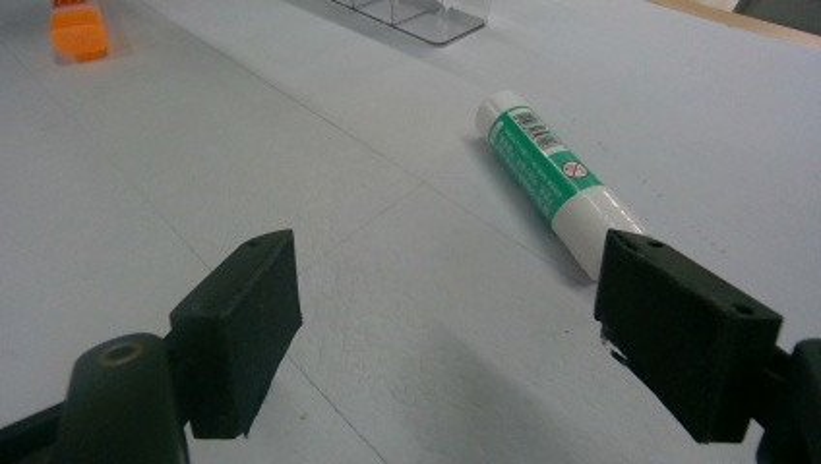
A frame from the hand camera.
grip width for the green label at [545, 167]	0.9 inches
